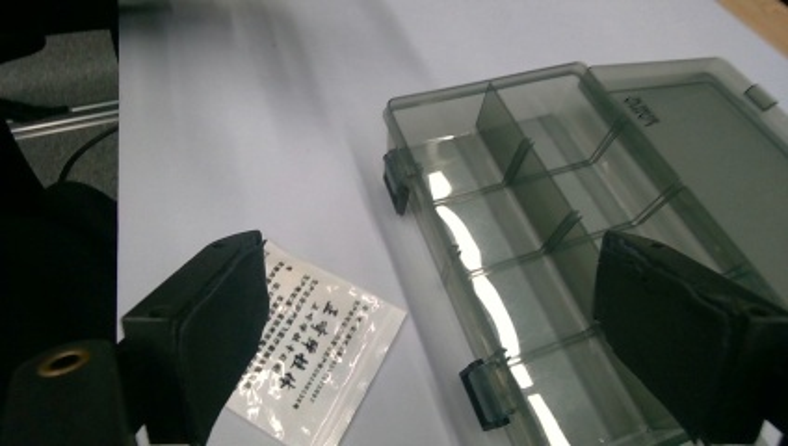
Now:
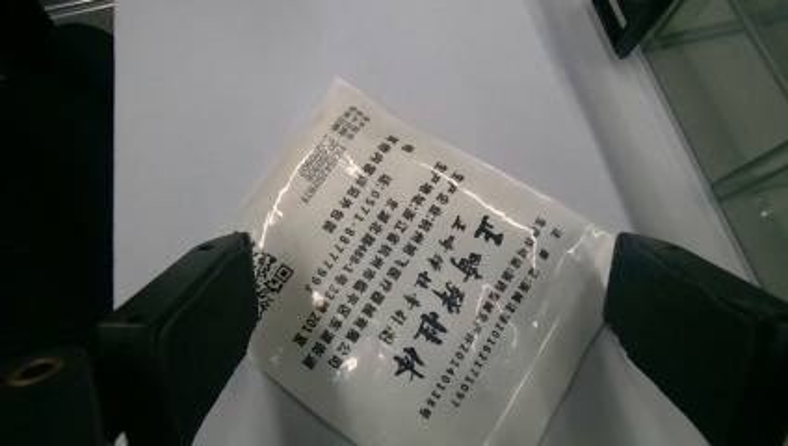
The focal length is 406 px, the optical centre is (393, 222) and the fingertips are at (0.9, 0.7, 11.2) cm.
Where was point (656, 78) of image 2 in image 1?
[420, 224]
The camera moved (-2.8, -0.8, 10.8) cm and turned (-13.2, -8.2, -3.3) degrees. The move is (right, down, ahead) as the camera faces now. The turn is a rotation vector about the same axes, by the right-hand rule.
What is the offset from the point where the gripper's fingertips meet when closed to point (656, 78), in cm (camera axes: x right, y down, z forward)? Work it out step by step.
Same point in image 1: (420, 224)
Lens distortion: small
Corrected for the turn = (420, 224) rotated by (13.2, 8.2, 3.3) degrees = (484, 131)
Disparity in x = 484 - 656 = -172 px
Pixels from centre = 484 - 393 = 91 px
Depth = (focal length * move right - pixels from centre * move ahead) / disparity = (406 * (-2.8) - 91 * 10.8) / (-172) = (-1136.8 - 982.8) / (-172) = -2119.6 / (-172) = 12.3 cm
Right of the camera = (x - centre x) * depth / focal length = (656 - 393) * 12.3 / 406 = 8.0 cm
Down from the camera = (y - centre y) * depth / focal length = (78 - 222) * 12.3 / 406 = -4.4 cm
Offset = (right, down, depth) - fingertips = (8.0, -4.4, 12.3) - (0.9, 0.7, 11.2) = (7.1, -5.1, 1.1) cm
Would the fingertips close on that exact spot? no
